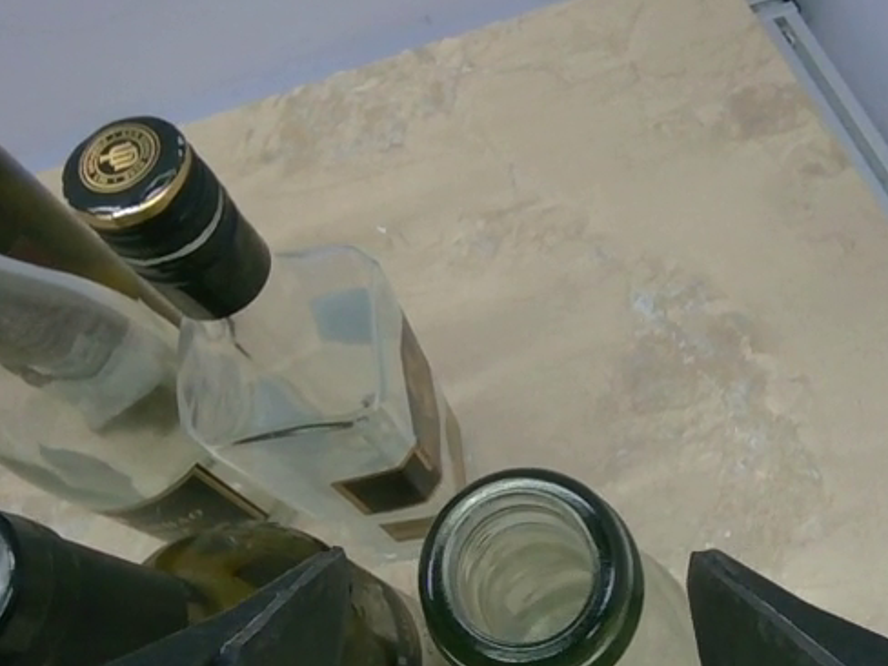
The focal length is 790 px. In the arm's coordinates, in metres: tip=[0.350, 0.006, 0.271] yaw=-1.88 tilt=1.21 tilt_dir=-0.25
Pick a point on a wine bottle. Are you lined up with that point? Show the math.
Wine bottle: at (37, 352)
Spot straight below the gripper: (518, 564)
Error right in the picture ~ -0.169 m
Error up in the picture ~ 0.089 m
Picture right, in the arm's axes = (cos(yaw), sin(yaw)) = (cos(-1.88), sin(-1.88)) = (-0.304, -0.953)
Picture up, in the arm's axes = (-sin(yaw), cos(yaw)) = (0.953, -0.304)
Move = error right * picture right + error up * picture up = -0.169 * (-0.304, -0.953) + 0.089 * (0.953, -0.304) = (0.136, 0.134) m
Goal = tip + move = (0.350, 0.006) + (0.136, 0.134) = (0.486, 0.140) m
Length of the move = sqrt(0.136**2 + 0.134**2) = 0.191 m
Lined up (within 0.02 m)? 0.191 >= 0.02, so no
